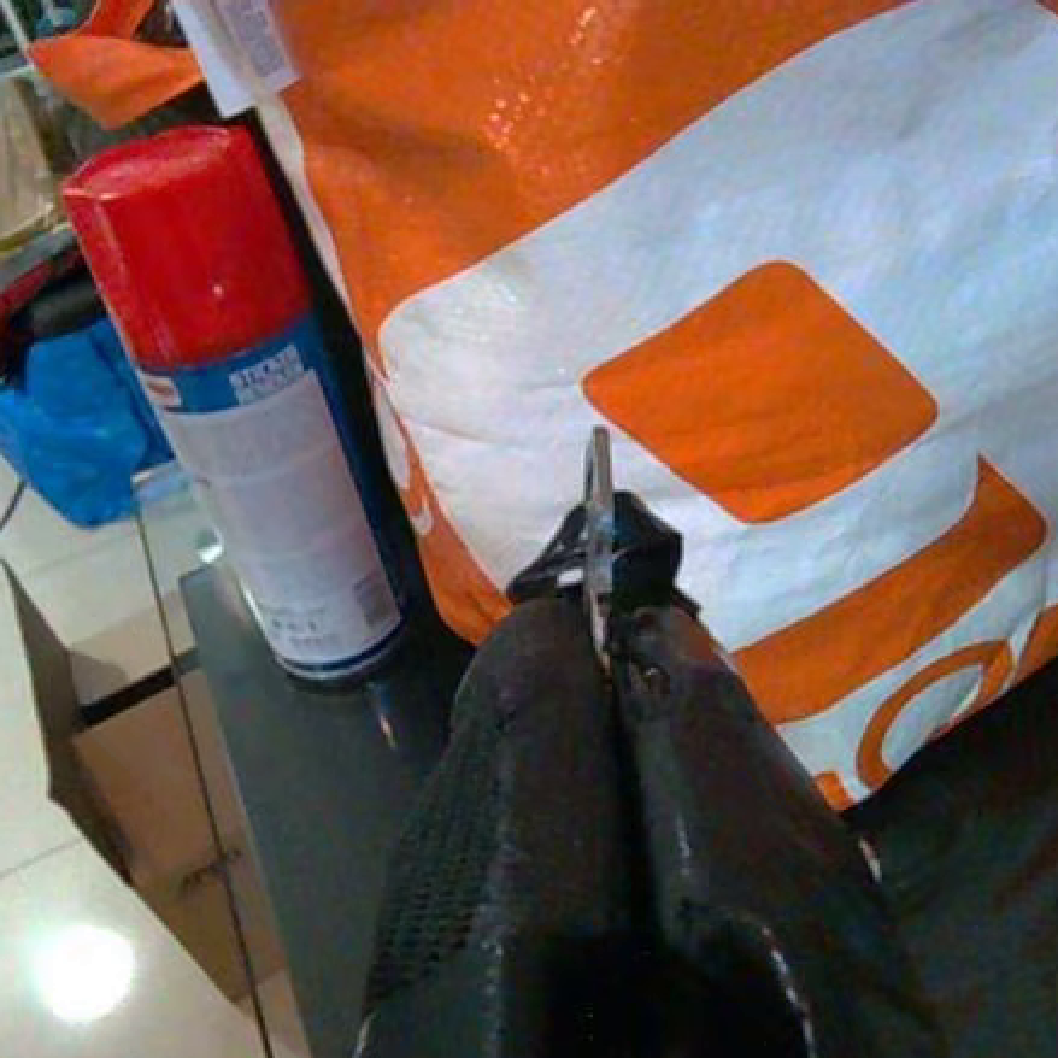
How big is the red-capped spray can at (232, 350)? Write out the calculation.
True size ≈ 20.3 cm
Edges: (143, 141), (368, 666)
Size in pixels = sqrt((368 - 143)^2 + (666 - 141)^2) = 571 px
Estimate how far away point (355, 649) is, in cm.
39.5
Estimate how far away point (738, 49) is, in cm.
18.5
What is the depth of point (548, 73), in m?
0.188
